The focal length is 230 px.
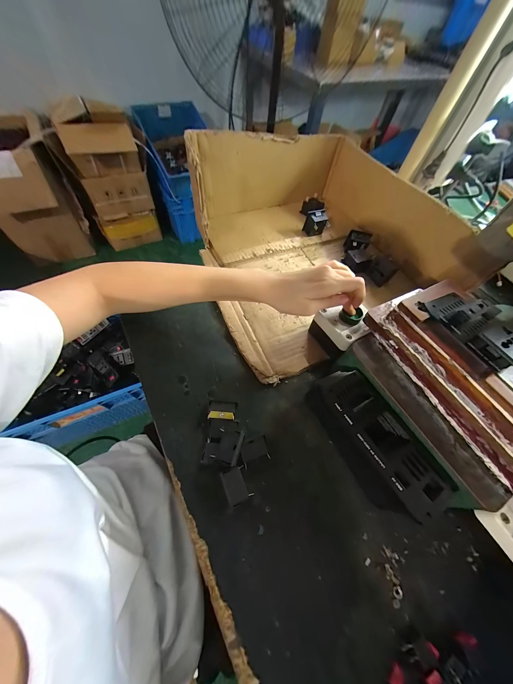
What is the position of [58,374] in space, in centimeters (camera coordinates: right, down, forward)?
(-68.3, 11.1, 78.5)

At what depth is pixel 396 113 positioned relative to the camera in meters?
1.89

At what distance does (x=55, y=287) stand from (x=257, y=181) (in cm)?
42.0

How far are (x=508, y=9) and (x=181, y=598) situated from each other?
834mm

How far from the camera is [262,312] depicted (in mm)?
367

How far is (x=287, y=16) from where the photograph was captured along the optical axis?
885mm

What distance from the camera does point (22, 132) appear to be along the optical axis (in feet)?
3.06

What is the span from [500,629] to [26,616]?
1.259 ft

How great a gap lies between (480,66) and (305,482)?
25.14 inches

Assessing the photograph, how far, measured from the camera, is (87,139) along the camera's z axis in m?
0.86

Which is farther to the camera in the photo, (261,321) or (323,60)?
(323,60)

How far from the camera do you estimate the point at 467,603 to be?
215mm

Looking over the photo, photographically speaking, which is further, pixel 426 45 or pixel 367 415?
pixel 426 45

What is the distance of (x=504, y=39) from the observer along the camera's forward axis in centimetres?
31.1

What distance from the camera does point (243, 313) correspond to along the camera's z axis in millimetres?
363

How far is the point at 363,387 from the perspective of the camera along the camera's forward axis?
0.26m

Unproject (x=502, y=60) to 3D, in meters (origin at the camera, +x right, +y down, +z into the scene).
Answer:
(0.348, -0.399, 0.321)

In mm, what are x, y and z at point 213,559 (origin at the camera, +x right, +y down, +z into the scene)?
(-41, 208, 217)

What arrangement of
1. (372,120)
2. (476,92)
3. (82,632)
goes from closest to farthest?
(82,632), (476,92), (372,120)

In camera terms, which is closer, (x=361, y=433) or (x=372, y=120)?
(x=361, y=433)

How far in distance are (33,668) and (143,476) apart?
20.5cm

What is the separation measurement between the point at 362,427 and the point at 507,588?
0.665 feet

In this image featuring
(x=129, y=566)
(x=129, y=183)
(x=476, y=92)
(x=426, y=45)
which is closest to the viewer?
(x=129, y=566)
